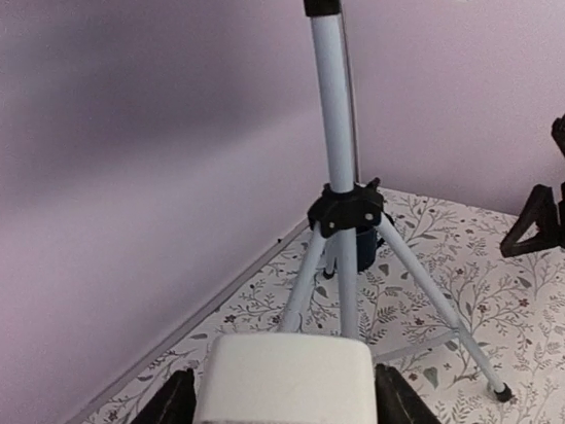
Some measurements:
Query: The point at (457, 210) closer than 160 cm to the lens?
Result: yes
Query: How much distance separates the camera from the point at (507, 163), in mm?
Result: roughly 654 mm
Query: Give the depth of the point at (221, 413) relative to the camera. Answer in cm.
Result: roughly 6.2 cm
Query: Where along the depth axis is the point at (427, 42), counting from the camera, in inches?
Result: roughly 25.2 in
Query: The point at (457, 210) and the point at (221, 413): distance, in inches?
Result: roughly 29.6 in
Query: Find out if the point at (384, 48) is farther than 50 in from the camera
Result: no
